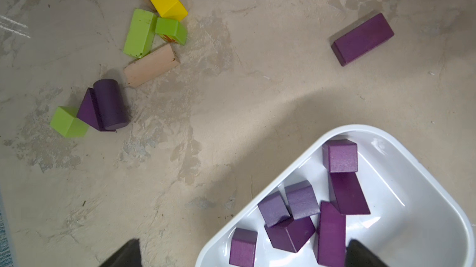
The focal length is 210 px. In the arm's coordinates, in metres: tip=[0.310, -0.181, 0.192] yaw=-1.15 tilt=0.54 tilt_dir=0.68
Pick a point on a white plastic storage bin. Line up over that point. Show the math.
White plastic storage bin: pixel (416, 230)
Where the gripper would land: (261, 192)
Error right in the image ~ 0.167 m
Error up in the image ~ -0.046 m
Image right, in the arm's axes = (cos(yaw), sin(yaw)) = (cos(-1.15), sin(-1.15)) = (0.408, -0.913)
Image up, in the arm's axes = (-sin(yaw), cos(yaw)) = (0.913, 0.408)
Move = error right * image right + error up * image up = 0.167 * (0.408, -0.913) + (-0.046) * (0.913, 0.408) = (0.026, -0.171) m
Goal = tip + move = (0.310, -0.181) + (0.026, -0.171) = (0.336, -0.352) m
Length of the move = sqrt(0.026**2 + (-0.171)**2) = 0.173 m
Already lined up (within 0.02 m)? 0.173 >= 0.02, so no
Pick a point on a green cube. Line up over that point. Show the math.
Green cube: pixel (141, 32)
Where the gripper would land: (261, 192)
Error right in the image ~ -0.163 m
Error up in the image ~ 0.182 m
Image right, in the arm's axes = (cos(yaw), sin(yaw)) = (cos(-1.15), sin(-1.15)) = (0.408, -0.913)
Image up, in the arm's axes = (-sin(yaw), cos(yaw)) = (0.913, 0.408)
Move = error right * image right + error up * image up = -0.163 * (0.408, -0.913) + 0.182 * (0.913, 0.408) = (0.100, 0.223) m
Goal = tip + move = (0.310, -0.181) + (0.100, 0.223) = (0.410, 0.042) m
Length of the move = sqrt(0.100**2 + 0.223**2) = 0.244 m
Already lined up (within 0.02 m)? 0.244 >= 0.02, so no
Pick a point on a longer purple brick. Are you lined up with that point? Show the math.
Longer purple brick: pixel (329, 243)
Where the gripper would land: (261, 192)
Error right in the image ~ 0.073 m
Error up in the image ~ -0.062 m
Image right, in the arm's axes = (cos(yaw), sin(yaw)) = (cos(-1.15), sin(-1.15)) = (0.408, -0.913)
Image up, in the arm's axes = (-sin(yaw), cos(yaw)) = (0.913, 0.408)
Move = error right * image right + error up * image up = 0.073 * (0.408, -0.913) + (-0.062) * (0.913, 0.408) = (-0.027, -0.092) m
Goal = tip + move = (0.310, -0.181) + (-0.027, -0.092) = (0.283, -0.273) m
Length of the move = sqrt((-0.027)**2 + (-0.092)**2) = 0.096 m
Lined up (within 0.02 m)? 0.096 >= 0.02, so no
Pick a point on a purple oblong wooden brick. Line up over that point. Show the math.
Purple oblong wooden brick: pixel (372, 32)
Where the gripper would land: (261, 192)
Error right in the image ~ 0.125 m
Error up in the image ~ 0.161 m
Image right, in the arm's axes = (cos(yaw), sin(yaw)) = (cos(-1.15), sin(-1.15)) = (0.408, -0.913)
Image up, in the arm's axes = (-sin(yaw), cos(yaw)) = (0.913, 0.408)
Move = error right * image right + error up * image up = 0.125 * (0.408, -0.913) + 0.161 * (0.913, 0.408) = (0.198, -0.048) m
Goal = tip + move = (0.310, -0.181) + (0.198, -0.048) = (0.508, -0.229) m
Length of the move = sqrt(0.198**2 + (-0.048)**2) = 0.204 m
Already lined up (within 0.02 m)? 0.204 >= 0.02, so no
